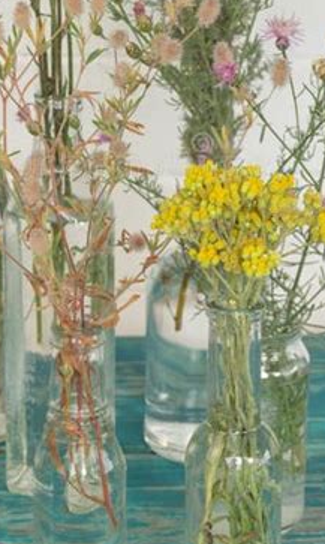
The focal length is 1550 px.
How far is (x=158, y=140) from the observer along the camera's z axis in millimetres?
1464

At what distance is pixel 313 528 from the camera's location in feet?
3.49

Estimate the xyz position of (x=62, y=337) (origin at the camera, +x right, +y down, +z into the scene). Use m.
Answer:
(-0.06, 0.04, 0.91)

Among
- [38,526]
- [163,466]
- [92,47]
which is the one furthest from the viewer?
[92,47]

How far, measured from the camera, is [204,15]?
896mm

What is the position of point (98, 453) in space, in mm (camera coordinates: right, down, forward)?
(-38, 108, 934)

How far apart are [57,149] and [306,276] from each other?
0.63 metres

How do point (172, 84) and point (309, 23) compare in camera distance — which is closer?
point (172, 84)

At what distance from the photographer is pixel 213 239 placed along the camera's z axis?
2.65 ft

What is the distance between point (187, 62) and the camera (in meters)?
1.08

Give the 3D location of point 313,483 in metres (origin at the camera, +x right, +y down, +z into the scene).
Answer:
(0.11, 0.15, 1.13)

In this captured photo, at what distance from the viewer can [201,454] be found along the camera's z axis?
2.90 feet

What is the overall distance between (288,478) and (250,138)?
0.48 metres

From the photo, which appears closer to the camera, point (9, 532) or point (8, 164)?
point (8, 164)

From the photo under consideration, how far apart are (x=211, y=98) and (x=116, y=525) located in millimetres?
313

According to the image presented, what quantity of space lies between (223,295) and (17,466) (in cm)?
31

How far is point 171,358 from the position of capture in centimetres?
116

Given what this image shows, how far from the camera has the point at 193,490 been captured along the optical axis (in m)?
0.89

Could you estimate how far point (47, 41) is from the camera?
94cm

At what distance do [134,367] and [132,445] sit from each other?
0.58 feet

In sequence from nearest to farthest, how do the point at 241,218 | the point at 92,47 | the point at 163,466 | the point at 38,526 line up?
the point at 241,218
the point at 38,526
the point at 163,466
the point at 92,47

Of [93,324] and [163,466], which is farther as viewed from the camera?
[163,466]

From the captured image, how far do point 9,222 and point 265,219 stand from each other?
294 millimetres
